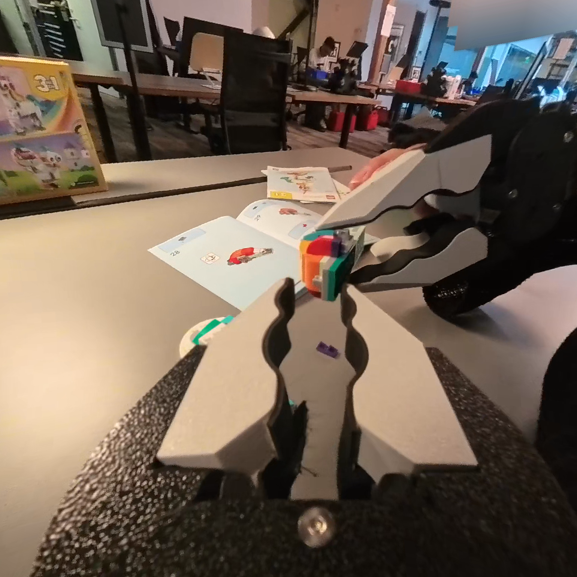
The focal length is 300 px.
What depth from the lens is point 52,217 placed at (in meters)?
0.398

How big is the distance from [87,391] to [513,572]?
0.236 meters

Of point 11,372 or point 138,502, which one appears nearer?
point 138,502

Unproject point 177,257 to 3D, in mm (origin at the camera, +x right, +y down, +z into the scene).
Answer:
(-119, -32, 345)

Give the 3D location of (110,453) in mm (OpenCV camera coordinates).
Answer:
(-37, 35, 64)

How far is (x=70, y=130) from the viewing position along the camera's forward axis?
1.386 feet

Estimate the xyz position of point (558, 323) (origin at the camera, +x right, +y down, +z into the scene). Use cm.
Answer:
(29.7, 3.9, 30.4)

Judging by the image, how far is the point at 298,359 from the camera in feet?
0.785

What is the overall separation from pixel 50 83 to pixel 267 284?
13.67 inches

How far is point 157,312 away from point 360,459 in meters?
0.244

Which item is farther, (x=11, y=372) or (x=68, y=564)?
(x=11, y=372)

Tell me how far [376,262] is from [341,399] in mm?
211

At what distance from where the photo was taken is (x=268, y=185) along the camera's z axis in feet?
1.861

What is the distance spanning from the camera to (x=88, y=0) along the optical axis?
506.7 centimetres

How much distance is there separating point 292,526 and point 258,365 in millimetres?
45

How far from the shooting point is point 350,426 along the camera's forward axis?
68mm

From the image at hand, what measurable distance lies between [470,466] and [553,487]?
15mm

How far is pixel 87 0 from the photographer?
16.628 feet

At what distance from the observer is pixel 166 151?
3.421m

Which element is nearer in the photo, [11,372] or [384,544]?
[384,544]

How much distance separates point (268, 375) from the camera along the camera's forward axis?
0.083m
